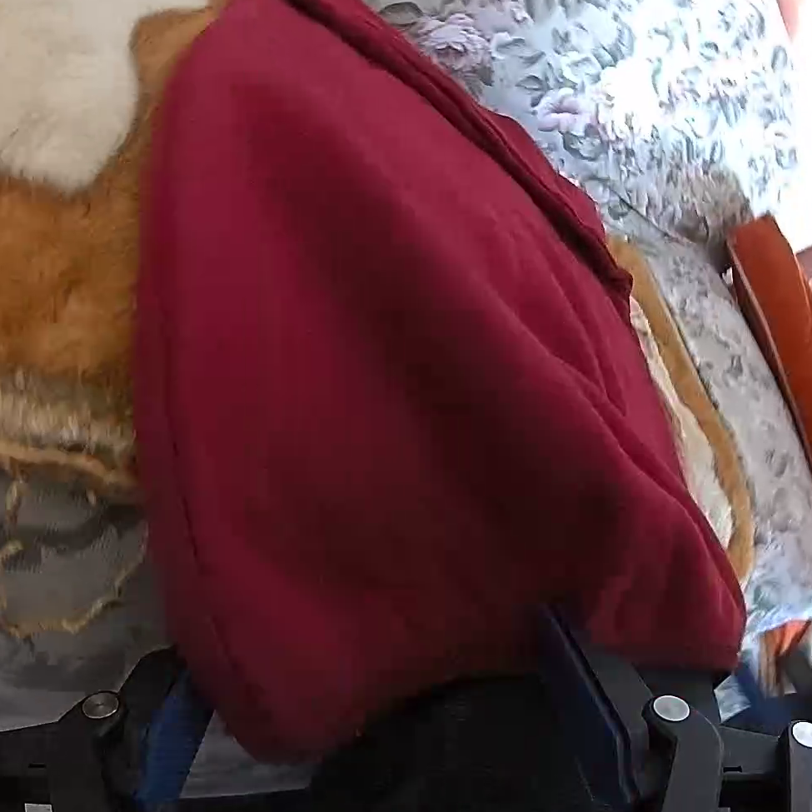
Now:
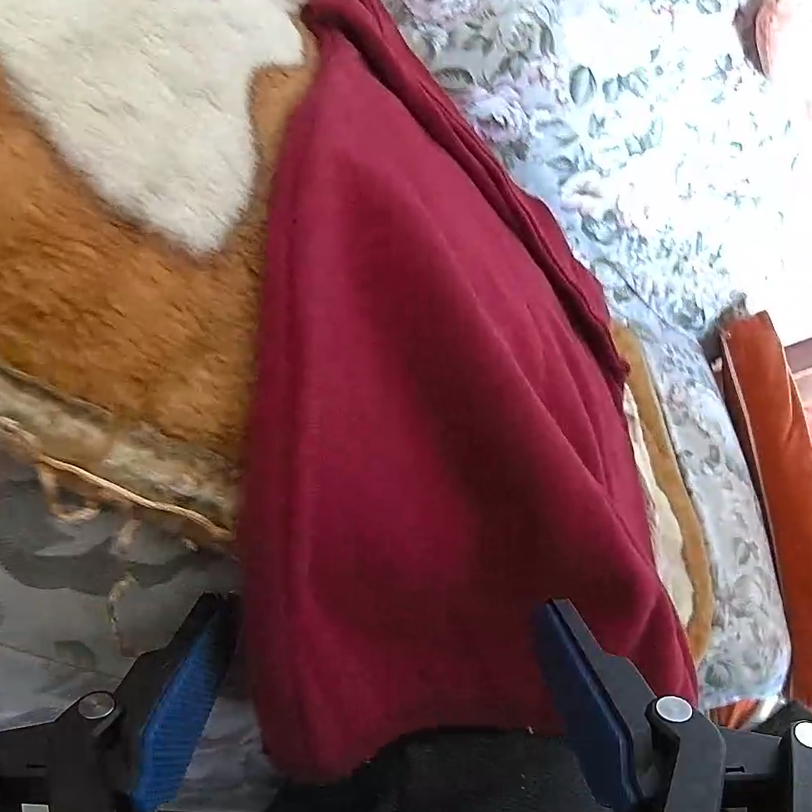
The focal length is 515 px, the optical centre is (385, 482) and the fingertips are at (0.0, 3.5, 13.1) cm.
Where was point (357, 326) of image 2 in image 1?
[263, 240]
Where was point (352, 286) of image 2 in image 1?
[253, 198]
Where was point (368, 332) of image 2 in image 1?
[278, 246]
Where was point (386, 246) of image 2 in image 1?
[298, 158]
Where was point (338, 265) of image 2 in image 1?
[232, 177]
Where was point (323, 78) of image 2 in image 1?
[228, 14]
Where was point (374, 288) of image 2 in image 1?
[284, 200]
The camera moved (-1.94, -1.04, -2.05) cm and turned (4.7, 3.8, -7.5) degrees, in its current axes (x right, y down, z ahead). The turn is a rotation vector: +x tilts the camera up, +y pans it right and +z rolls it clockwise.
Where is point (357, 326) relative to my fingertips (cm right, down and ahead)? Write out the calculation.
Match in image 1: (263, 240)
Lens distortion: too large to triangulate
Depth ≈ 11.1 cm
Right of the camera = (x - centre x) · depth / focal length = (357 - 385) · 11.1 / 515 = -0.6 cm
Down from the camera = (y - centre y) · depth / focal length = (326 - 482) · 11.1 / 515 = -3.4 cm
From the fingertips = (right, down, depth) - fingertips = (-0.6, -3.4, 11.1) - (0.0, 3.5, 13.1) = (-0.6, -6.9, -2.0) cm
Between the fingers? no
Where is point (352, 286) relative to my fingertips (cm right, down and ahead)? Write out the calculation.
Match in image 1: (253, 198)
Lens distortion: too large to triangulate
Depth ≈ 11.2 cm
Right of the camera ≈ -0.8 cm
Down from the camera ≈ -4.5 cm
From the fingertips = (right, down, depth) - fingertips = (-0.8, -4.5, 11.2) - (0.0, 3.5, 13.1) = (-0.8, -8.0, -1.9) cm
Between the fingers? no
